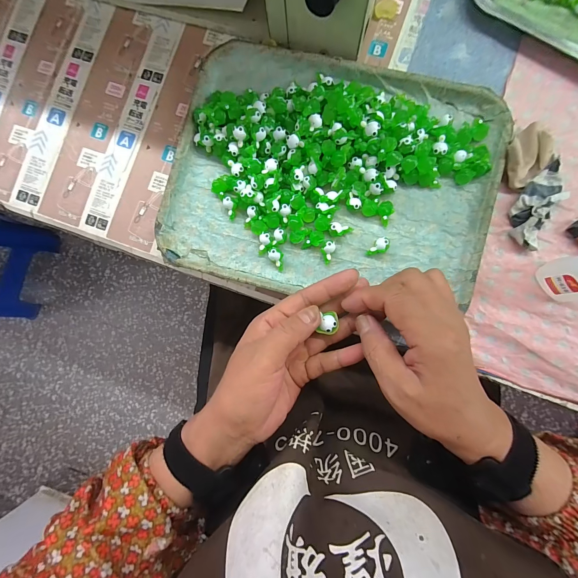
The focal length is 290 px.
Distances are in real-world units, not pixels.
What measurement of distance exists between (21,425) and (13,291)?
0.552 meters

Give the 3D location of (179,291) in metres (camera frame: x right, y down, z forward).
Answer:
(-0.421, 0.010, 1.109)

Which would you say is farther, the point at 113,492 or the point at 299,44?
the point at 299,44

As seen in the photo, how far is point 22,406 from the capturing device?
117.6cm

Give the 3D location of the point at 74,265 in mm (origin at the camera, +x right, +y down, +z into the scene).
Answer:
(-865, -95, 1166)

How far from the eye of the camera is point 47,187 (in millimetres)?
363

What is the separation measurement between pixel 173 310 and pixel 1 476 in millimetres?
1014

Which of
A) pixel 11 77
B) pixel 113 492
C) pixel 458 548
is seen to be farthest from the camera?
pixel 11 77

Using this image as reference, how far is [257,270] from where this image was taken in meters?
0.324

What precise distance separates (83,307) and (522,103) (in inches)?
55.22

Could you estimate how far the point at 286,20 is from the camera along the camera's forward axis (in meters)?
0.305

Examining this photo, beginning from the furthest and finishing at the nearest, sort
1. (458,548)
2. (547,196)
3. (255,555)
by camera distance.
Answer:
(547,196)
(458,548)
(255,555)

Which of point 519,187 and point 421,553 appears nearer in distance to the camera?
point 421,553

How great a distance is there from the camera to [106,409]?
1132 mm

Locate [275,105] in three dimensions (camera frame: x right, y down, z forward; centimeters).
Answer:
(-1.5, -20.0, 31.5)

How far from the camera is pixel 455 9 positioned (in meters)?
0.330

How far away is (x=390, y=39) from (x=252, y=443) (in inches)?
17.80

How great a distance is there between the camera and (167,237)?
32.7 cm

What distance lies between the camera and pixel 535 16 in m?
0.319

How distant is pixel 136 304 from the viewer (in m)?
1.134

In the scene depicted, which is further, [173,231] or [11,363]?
[11,363]

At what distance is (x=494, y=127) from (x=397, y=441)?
1.119 feet

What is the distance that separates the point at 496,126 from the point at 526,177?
0.206 ft
